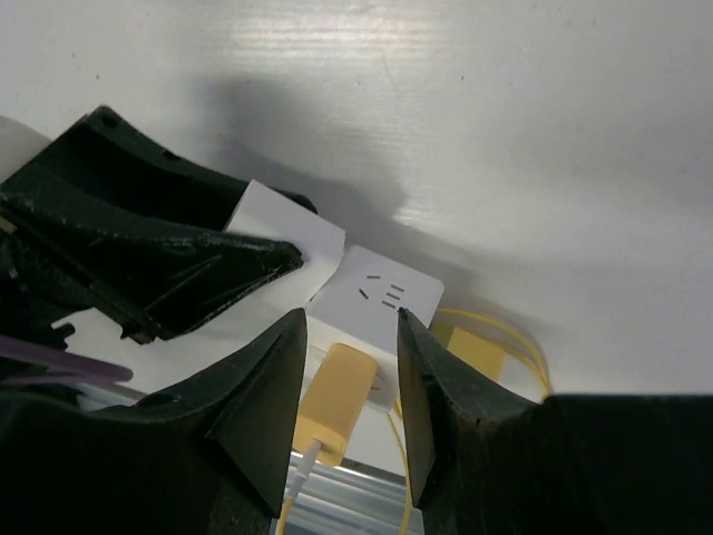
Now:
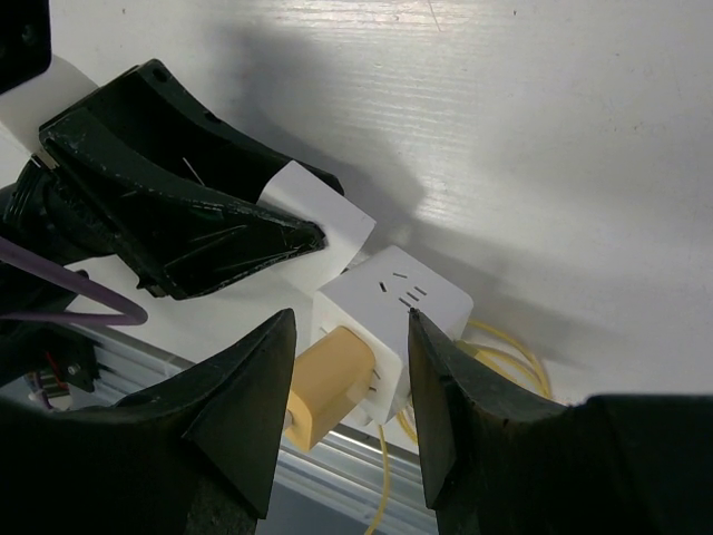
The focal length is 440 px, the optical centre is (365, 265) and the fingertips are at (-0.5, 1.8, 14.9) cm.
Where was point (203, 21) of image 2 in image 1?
[175, 76]
